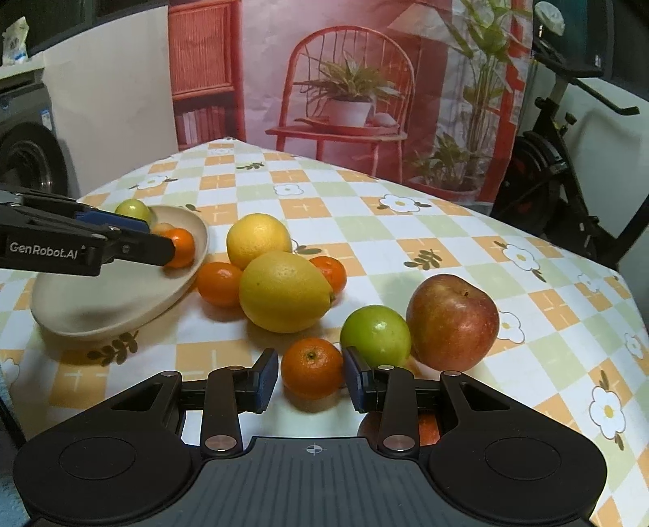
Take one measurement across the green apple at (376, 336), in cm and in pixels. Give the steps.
Real size ~ 4.4 cm
Edge pixels: (340, 336), (410, 336)
Apparent size = 410 - 340 = 70 px
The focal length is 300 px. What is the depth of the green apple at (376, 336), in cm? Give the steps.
Distance from the camera = focal length * real size / apparent size = 300 * 4.4 / 70 = 18.9 cm
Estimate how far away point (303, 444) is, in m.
0.059
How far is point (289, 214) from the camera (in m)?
0.357
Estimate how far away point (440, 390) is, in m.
0.084
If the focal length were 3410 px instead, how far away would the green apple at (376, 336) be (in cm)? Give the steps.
Distance from the camera = focal length * real size / apparent size = 3410 * 4.4 / 70 = 214.3 cm
